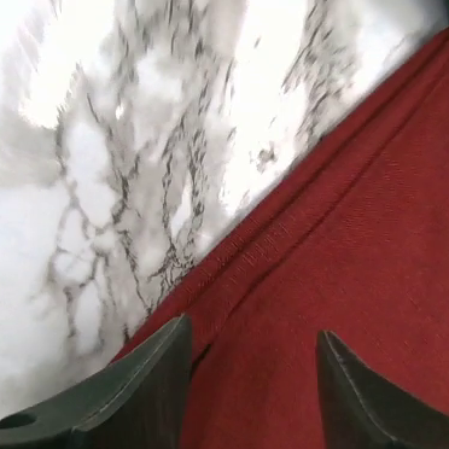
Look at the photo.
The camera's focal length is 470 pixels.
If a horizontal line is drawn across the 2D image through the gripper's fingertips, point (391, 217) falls above it.
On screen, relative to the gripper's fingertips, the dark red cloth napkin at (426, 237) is higher.
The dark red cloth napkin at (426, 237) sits 10.9 cm from the gripper's fingertips.
